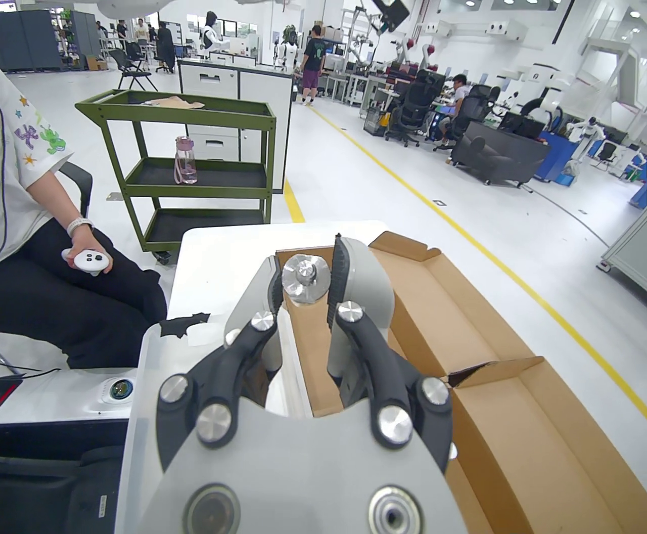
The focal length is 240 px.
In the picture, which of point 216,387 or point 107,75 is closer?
point 216,387

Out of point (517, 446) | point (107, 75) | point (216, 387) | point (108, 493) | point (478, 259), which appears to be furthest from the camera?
point (107, 75)

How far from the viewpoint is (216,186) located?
119.7 centimetres

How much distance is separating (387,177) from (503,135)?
56.98 inches

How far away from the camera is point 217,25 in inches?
178.74

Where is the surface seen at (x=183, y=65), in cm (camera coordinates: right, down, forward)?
(-77.3, -113.2, 136.6)

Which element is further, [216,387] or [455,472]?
[455,472]

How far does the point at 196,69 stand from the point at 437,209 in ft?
6.97

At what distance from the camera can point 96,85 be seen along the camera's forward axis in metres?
3.79

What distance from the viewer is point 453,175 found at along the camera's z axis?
3.01 meters

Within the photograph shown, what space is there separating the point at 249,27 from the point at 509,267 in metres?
6.33

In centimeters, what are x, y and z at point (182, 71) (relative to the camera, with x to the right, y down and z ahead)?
(-78.5, -111.0, 137.9)

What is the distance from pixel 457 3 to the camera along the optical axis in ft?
14.99

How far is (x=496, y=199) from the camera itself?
2566 millimetres

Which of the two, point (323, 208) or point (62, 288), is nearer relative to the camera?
point (62, 288)

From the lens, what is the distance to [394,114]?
3.76m

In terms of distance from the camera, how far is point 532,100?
239.9 centimetres

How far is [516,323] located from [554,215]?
2135 millimetres

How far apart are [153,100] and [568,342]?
7.823 ft

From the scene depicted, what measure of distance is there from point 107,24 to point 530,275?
320.51 inches

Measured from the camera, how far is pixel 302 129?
12.028ft

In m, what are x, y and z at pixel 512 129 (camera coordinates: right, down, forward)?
(2.301, -1.472, 2.611)

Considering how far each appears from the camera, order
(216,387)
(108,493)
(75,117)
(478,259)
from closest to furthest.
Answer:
1. (216,387)
2. (108,493)
3. (478,259)
4. (75,117)
